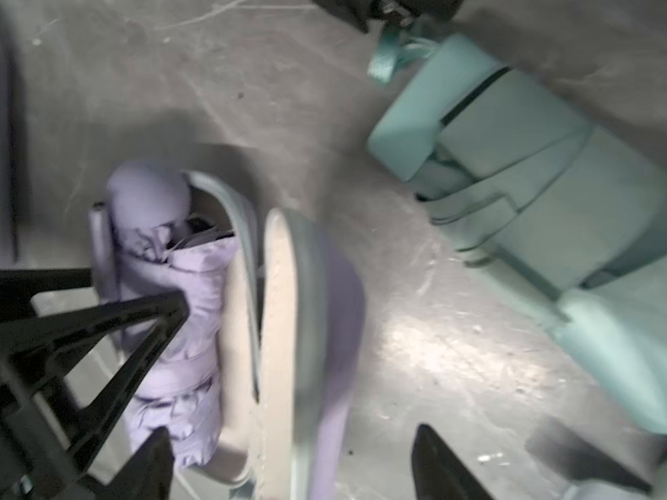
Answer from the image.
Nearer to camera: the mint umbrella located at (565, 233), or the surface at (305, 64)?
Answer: mint umbrella located at (565, 233)
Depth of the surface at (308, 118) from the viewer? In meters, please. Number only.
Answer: 0.187
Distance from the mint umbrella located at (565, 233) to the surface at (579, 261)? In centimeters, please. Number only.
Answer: 1.0
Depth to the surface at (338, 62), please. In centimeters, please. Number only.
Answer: 17.8
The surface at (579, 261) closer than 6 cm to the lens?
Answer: no
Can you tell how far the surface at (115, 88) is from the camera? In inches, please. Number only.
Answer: 8.3
